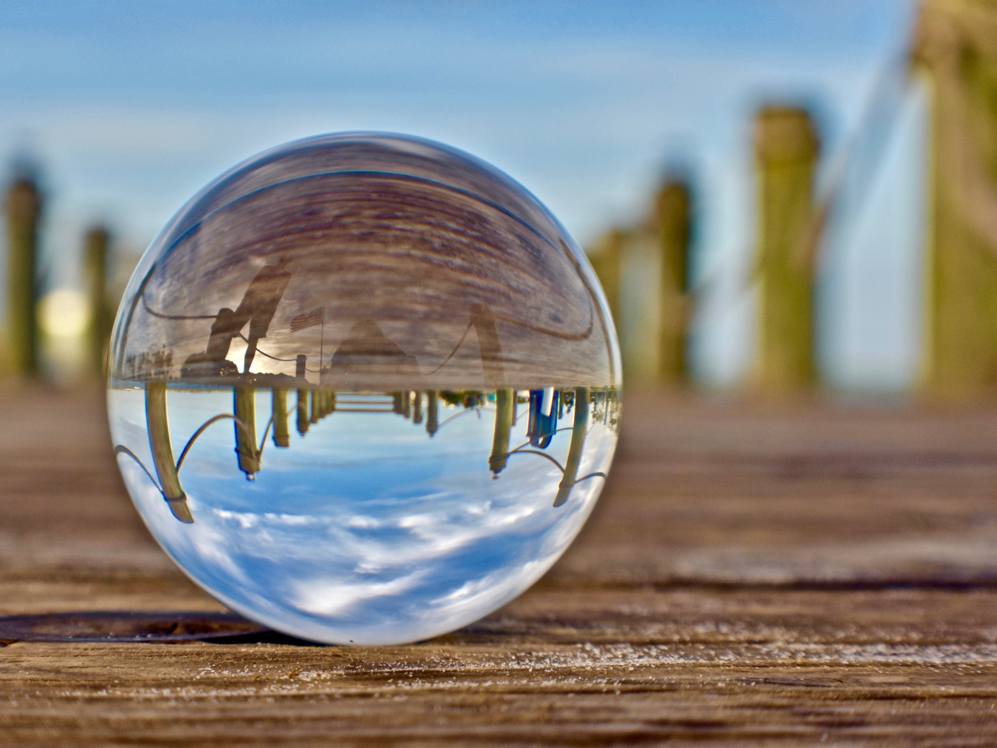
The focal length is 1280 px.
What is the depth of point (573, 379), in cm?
20.3
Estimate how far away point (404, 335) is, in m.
0.198
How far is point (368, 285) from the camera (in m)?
0.198
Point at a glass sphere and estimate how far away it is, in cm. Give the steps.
Position in the image: (365, 390)
Edge pixels: (241, 165), (489, 611)
Apparent size = √((489 - 241)² + (611 - 165)²) = 510 px
Actual size ≈ 8.0 cm
Depth = focal length × actual size / apparent size = 1280 × 8.0 / 510 = 20.1 cm
